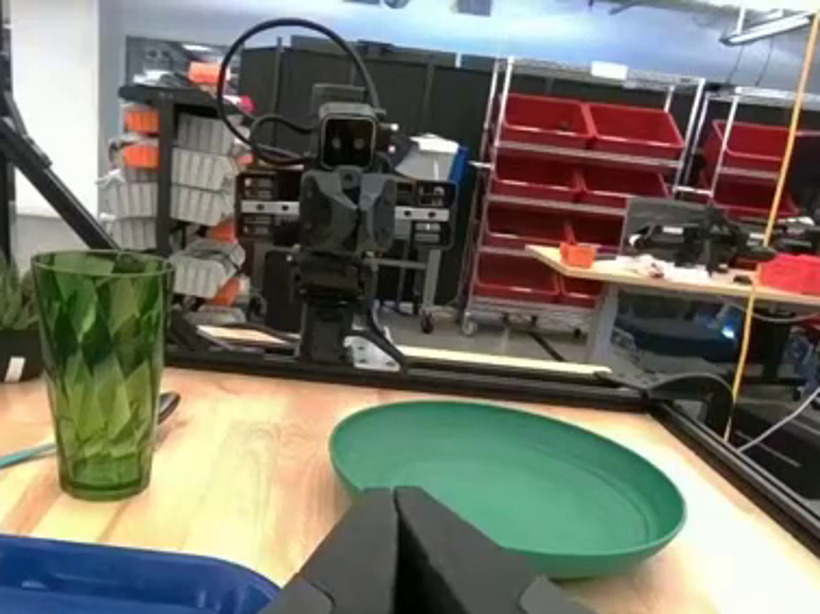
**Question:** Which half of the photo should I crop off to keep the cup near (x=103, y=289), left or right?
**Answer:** right

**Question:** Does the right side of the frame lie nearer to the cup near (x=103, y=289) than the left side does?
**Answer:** no

